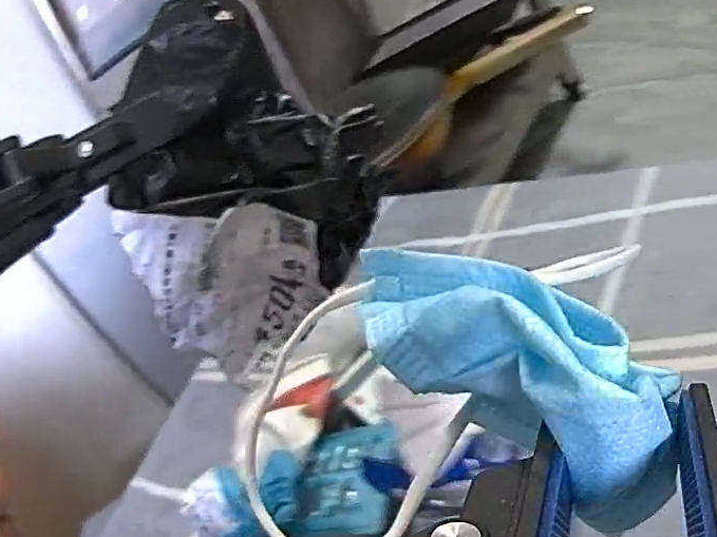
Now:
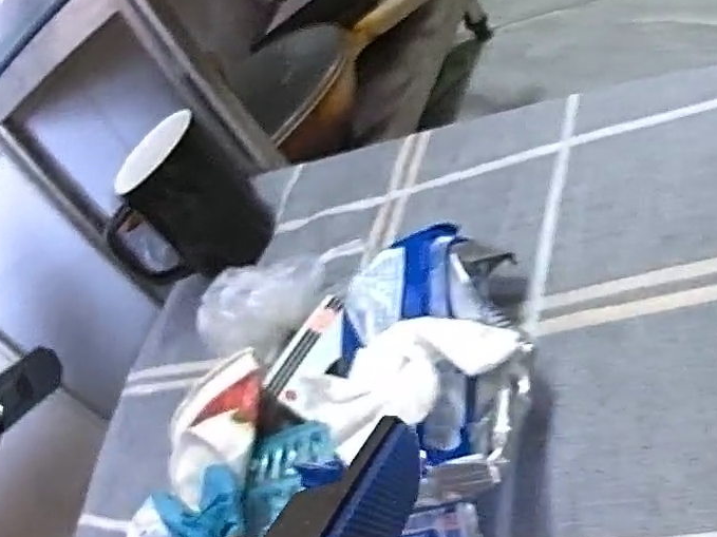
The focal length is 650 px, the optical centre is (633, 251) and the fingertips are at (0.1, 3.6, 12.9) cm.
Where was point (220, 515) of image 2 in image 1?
[275, 494]
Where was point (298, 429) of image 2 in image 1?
[360, 431]
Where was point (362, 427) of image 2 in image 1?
[427, 431]
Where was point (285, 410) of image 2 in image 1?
[350, 413]
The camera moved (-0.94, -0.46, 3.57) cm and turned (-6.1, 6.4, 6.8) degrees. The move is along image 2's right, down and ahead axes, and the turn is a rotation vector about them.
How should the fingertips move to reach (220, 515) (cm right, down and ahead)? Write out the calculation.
Same point in image 1: (275, 494)
Lens distortion: too large to triangulate
Depth by eye ~ 25.0 cm
Right of the camera ~ -20.1 cm
Down from the camera ~ 12.9 cm
From the fingertips = (right, down, depth) - fingertips = (-20.1, 12.9, 25.0) - (0.1, 3.6, 12.9) = (-20.2, 9.3, 12.1) cm
Would closing now pinch that exact spot? no
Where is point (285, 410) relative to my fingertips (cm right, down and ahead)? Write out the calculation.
Same point in image 1: (350, 413)
Lens distortion: large, but it has little effect on this depth
Corrected for the turn = (350, 413) rotated by (6.1, -6.4, -6.8) degrees = (285, 385)
Disparity in y = 385 - 410 = -25 px
Pixels from centre = 385 - 251 = 134 px
Depth = (focal length * move down - pixels from centre * move ahead) / disparity = (650 * (-0.46) - 134 * 3.57) / (-25) = (-299 - 478.38) / (-25) = -777.38 / (-25) = 31.1 cm
Right of the camera ~ -19.0 cm
Down from the camera ~ 8.7 cm
From the fingertips = (right, down, depth) - fingertips = (-19.0, 8.7, 31.1) - (0.1, 3.6, 12.9) = (-19.1, 5.1, 18.2) cm
Would closing now pinch that exact spot? no
